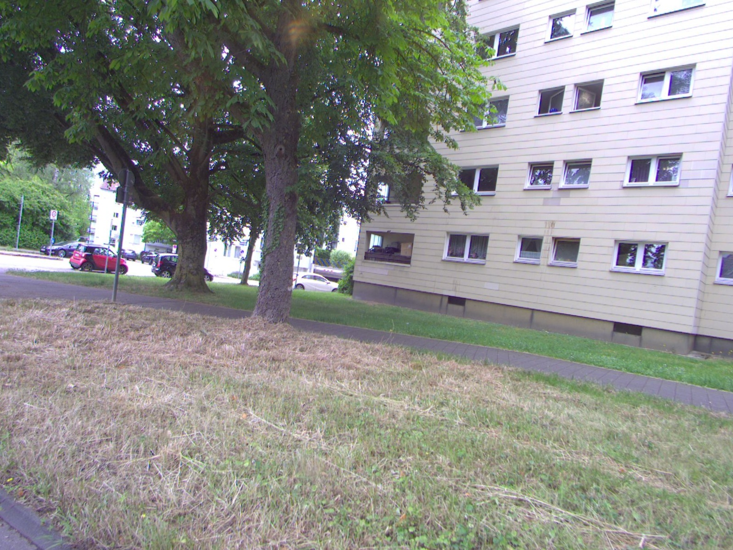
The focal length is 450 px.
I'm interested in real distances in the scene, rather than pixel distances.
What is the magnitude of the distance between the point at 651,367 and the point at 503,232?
8776 mm

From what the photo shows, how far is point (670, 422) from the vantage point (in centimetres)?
520

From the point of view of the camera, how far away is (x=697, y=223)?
543 inches

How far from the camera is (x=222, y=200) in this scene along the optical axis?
21985mm

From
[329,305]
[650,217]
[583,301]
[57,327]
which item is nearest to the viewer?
[57,327]

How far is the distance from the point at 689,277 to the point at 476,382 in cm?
1144

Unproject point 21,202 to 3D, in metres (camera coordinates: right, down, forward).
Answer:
(-28.60, -5.79, 36.43)

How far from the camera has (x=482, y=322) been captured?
658 inches

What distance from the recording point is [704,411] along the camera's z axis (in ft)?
19.6

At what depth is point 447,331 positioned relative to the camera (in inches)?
487

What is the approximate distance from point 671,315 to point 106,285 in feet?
58.7

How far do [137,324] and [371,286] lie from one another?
15.1 metres

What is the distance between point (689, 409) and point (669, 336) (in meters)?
9.46

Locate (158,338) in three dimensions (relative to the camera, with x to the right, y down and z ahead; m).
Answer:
(-2.90, 0.85, 6.15)

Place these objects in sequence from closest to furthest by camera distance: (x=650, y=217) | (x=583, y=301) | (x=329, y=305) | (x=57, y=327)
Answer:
(x=57, y=327)
(x=650, y=217)
(x=583, y=301)
(x=329, y=305)

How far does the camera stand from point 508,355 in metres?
9.43

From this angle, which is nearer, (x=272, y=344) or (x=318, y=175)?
(x=272, y=344)

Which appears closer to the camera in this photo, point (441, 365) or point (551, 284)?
point (441, 365)

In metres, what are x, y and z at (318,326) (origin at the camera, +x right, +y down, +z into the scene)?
(-1.16, 1.19, 10.69)

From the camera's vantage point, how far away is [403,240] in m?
22.7

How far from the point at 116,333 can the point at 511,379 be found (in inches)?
220

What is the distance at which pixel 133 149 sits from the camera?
15.0 m

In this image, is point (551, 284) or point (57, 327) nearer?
point (57, 327)
